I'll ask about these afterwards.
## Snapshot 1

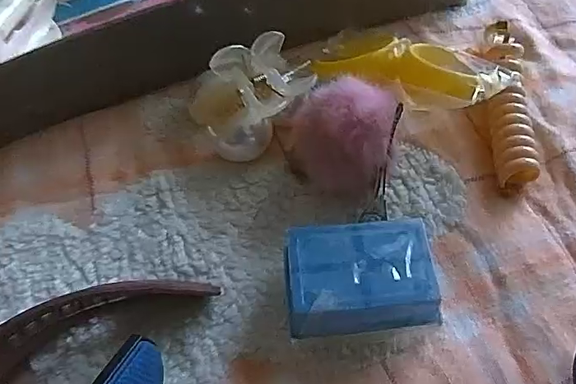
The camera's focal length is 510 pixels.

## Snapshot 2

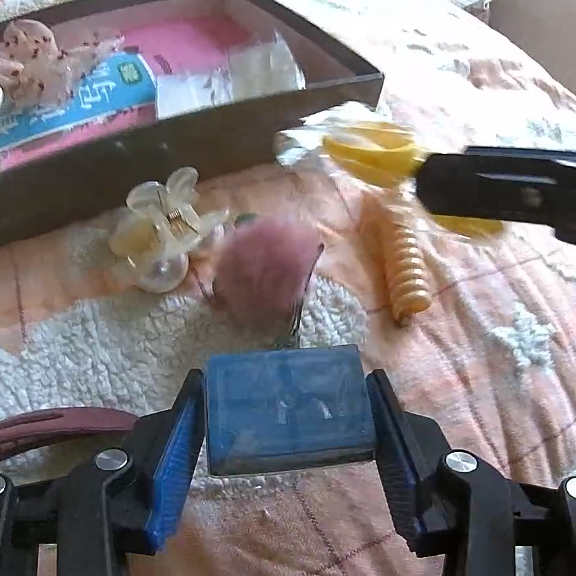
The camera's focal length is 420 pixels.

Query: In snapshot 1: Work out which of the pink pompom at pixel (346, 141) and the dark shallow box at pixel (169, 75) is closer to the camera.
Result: The pink pompom.
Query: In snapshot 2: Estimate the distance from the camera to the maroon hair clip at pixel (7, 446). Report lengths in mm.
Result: Close to 99 mm.
